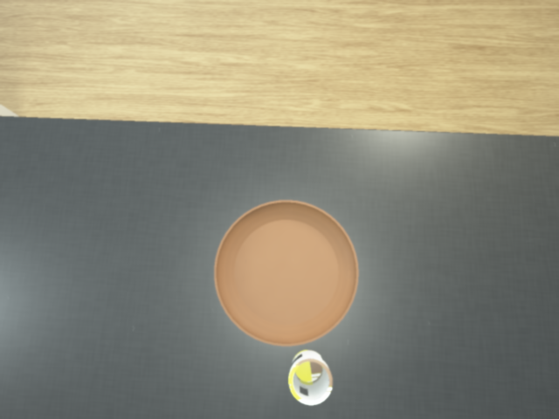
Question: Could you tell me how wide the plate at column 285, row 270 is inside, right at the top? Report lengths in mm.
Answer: 172

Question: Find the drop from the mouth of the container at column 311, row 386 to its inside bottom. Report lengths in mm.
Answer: 74

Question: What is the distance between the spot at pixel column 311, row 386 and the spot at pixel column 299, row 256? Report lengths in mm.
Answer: 152

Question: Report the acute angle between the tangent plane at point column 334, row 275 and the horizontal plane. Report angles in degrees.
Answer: 1

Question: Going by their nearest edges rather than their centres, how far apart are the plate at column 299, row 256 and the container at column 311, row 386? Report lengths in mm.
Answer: 9

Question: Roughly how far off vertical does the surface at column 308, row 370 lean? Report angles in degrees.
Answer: 90

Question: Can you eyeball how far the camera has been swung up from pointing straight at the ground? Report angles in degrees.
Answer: 12

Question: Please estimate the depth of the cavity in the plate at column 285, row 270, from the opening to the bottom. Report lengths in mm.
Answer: 16

